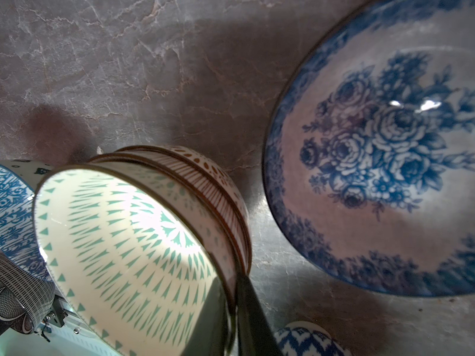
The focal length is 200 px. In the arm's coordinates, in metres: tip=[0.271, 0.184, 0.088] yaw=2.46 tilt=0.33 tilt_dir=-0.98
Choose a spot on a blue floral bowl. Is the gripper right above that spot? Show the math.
Blue floral bowl: at (394, 154)
Spot straight below the gripper: (259, 205)
Error right in the picture ≈ 0.078 m
Error up in the picture ≈ 0.049 m
Picture right, in the arm's axes = (cos(yaw), sin(yaw)) = (cos(2.46), sin(2.46)) = (-0.777, 0.630)
Picture up, in the arm's axes = (-sin(yaw), cos(yaw)) = (-0.630, -0.777)
Move = error right · picture right + error up · picture up = 0.078 · (-0.777, 0.630) + 0.049 · (-0.630, -0.777) = (-0.091, 0.011) m
Target = tip + move = (0.271, 0.184) + (-0.091, 0.011) = (0.180, 0.195) m
Length of the move = √((-0.091)² + 0.011²) = 0.092 m
Lined up (within 0.02 m)? 0.092 ≥ 0.02, so no
